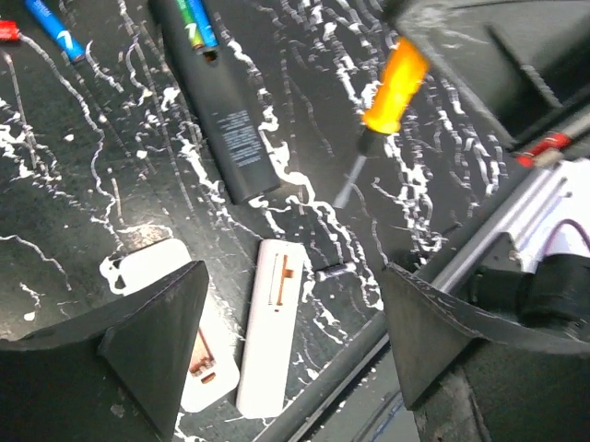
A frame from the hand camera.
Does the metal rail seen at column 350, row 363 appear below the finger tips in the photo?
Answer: Yes.
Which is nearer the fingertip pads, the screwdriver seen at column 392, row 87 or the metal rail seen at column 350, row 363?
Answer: Go with the screwdriver.
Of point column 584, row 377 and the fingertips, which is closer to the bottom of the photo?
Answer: Point column 584, row 377 is closer to the bottom edge than the fingertips.
